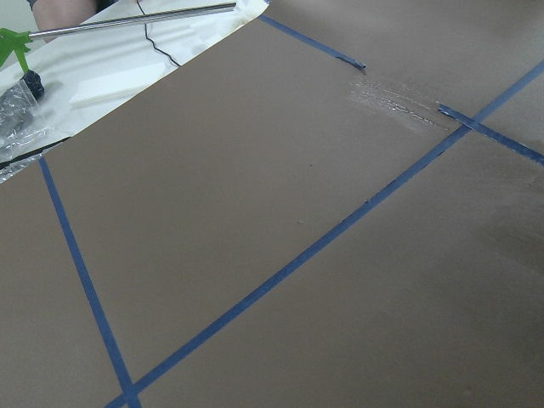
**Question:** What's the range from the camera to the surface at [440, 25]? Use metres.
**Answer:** about 0.496 metres

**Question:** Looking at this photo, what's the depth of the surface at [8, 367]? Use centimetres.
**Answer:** about 38.2 centimetres

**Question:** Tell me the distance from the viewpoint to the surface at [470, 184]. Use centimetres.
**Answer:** about 35.6 centimetres

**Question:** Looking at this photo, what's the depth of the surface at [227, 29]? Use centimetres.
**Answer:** about 85.6 centimetres

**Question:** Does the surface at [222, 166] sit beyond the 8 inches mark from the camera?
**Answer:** yes

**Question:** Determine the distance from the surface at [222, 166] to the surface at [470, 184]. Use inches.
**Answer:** about 10.2 inches

